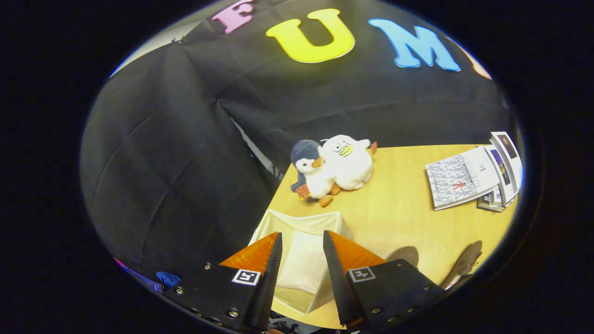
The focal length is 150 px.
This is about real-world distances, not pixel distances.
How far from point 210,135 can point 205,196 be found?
39.5 cm

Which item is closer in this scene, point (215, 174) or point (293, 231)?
point (293, 231)

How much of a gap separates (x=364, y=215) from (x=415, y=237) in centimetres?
18.3

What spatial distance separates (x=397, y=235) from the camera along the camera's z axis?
1.049ft

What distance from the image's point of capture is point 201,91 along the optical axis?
23.90 inches

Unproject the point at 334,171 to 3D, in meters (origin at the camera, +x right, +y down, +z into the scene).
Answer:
(0.099, -0.005, 0.446)

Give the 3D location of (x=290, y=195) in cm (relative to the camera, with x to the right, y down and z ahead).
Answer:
(-4.7, 10.5, 62.1)

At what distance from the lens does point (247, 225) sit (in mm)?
908

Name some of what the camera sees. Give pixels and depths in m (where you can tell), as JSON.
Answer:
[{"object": "brown shoe", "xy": [464, 264]}, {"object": "pale cream fabric storage box", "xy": [301, 260], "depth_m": 0.384}, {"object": "navy-and-white plush penguin", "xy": [308, 171], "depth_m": 0.439}, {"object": "white plush duck", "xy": [350, 162], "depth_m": 0.425}, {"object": "light wooden table", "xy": [399, 208], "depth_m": 0.370}]

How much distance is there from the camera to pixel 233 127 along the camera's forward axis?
0.825 metres

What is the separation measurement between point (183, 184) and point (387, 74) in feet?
3.490

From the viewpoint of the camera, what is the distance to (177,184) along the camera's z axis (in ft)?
1.940

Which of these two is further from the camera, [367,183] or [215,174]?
[215,174]

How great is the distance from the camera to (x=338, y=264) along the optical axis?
0.082 meters

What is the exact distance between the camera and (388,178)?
461 mm

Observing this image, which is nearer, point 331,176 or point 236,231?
point 331,176

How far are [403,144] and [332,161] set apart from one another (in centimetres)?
38.4

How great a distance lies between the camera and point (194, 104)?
1.984 feet
